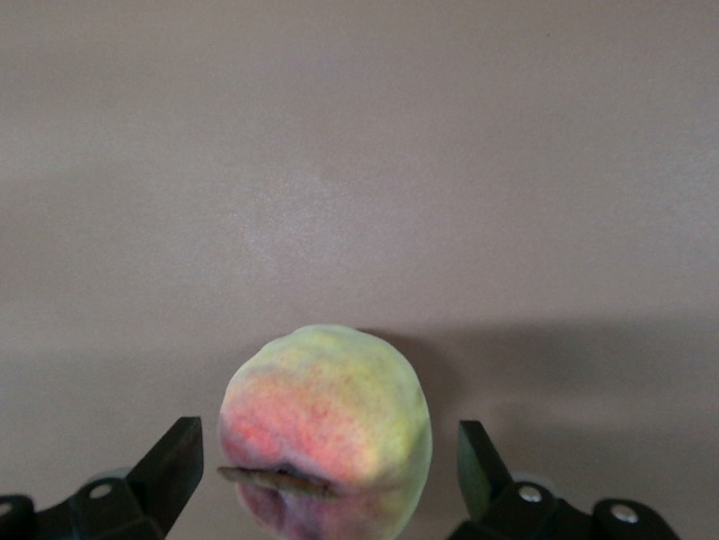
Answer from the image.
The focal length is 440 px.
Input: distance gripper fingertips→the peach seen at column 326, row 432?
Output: About 3.1 cm from the peach seen at column 326, row 432.
